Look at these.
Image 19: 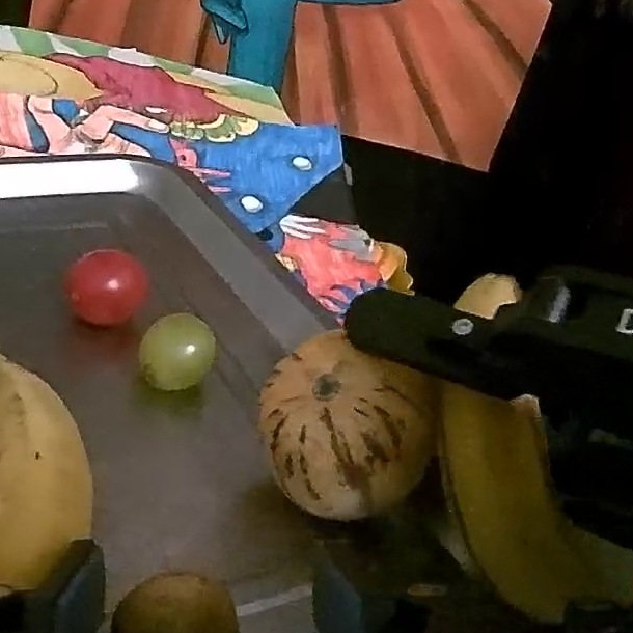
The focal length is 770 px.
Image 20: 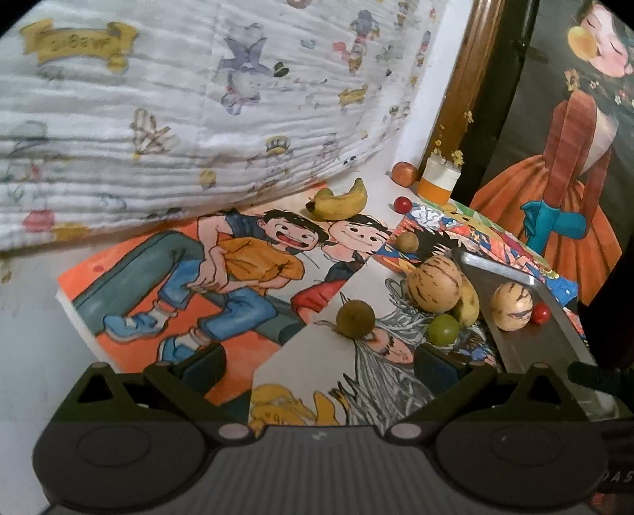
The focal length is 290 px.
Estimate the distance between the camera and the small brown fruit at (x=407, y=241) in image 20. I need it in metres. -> 0.347 meters
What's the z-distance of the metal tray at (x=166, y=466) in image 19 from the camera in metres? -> 0.239 meters
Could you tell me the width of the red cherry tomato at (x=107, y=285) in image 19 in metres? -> 0.031 meters
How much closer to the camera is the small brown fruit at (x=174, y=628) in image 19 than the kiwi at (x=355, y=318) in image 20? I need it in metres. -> 0.033 meters
